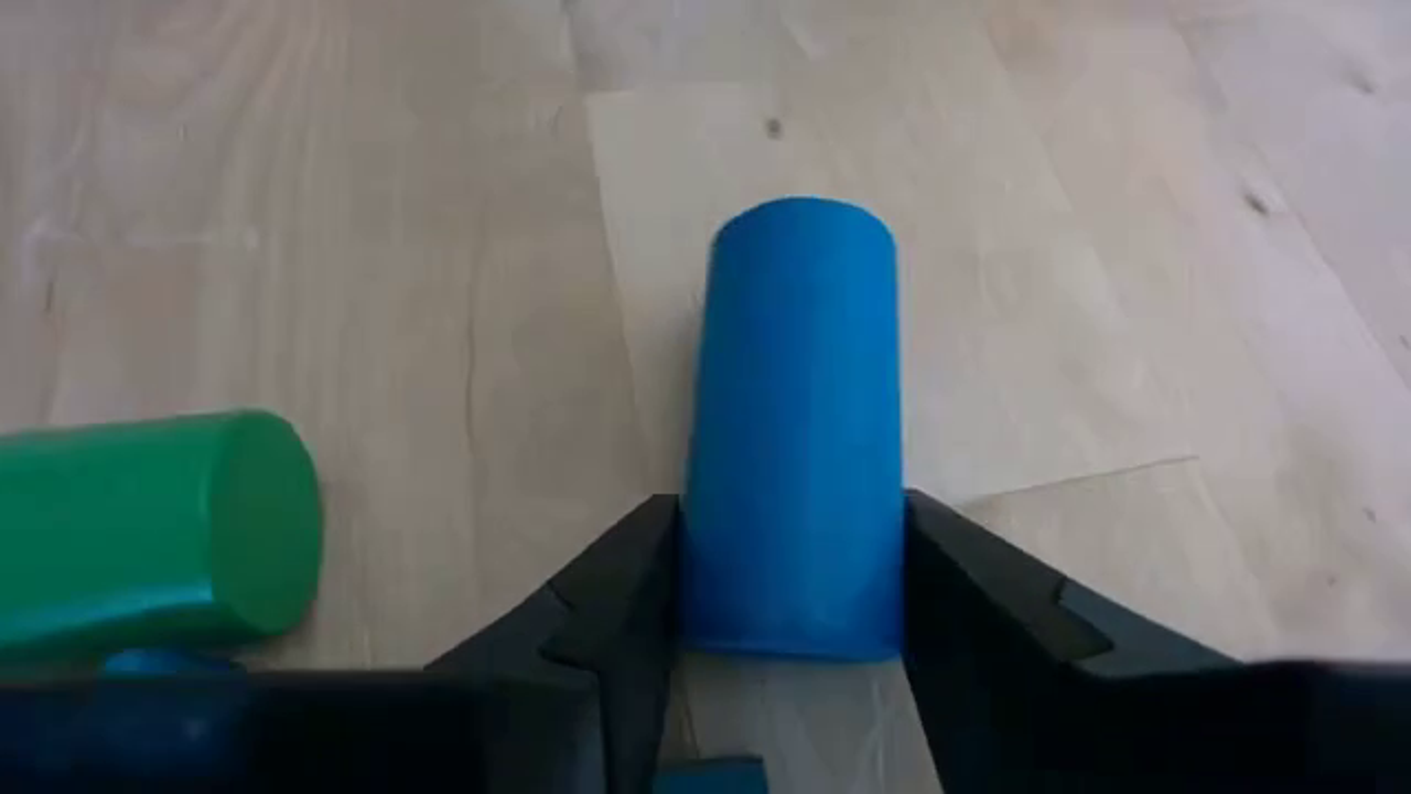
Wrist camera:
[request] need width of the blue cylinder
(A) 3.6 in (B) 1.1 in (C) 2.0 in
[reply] (B) 1.1 in
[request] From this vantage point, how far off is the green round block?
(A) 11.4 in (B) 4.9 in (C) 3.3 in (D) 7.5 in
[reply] (C) 3.3 in
